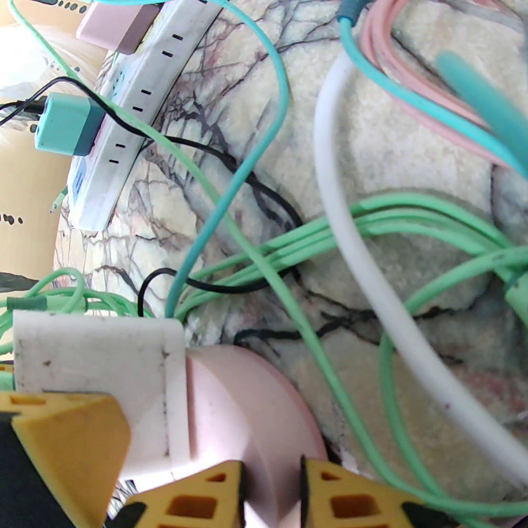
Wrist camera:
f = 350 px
whats the distance to the round pink socket at (241,403) from the gripper fingers
I need it in centimetres. Just the number. -> 1.8
How far vertically does the white power strip at (130,96) sit from the gripper's forward line, in the gripper's own frame, in centimetres? Just the number. Positive means up. -> 9.8
Is the white power strip at (130,96) left or right of the robot hand? -> left
how far till the fingertips are even with the white power strip at (130,96)
I need it in centimetres. Just the number. -> 16.1
